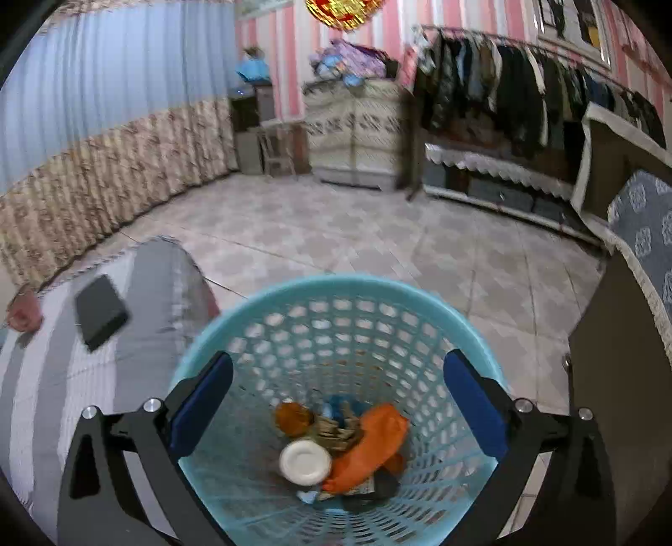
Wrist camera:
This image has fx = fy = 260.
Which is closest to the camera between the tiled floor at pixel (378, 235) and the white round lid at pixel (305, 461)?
The white round lid is closer to the camera.
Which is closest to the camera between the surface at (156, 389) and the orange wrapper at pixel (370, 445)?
The surface at (156, 389) is closer to the camera.
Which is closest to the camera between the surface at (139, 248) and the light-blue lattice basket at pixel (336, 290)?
The light-blue lattice basket at pixel (336, 290) is closer to the camera.
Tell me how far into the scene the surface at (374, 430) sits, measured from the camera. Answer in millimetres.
Maybe 241 millimetres.
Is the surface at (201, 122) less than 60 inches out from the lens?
no
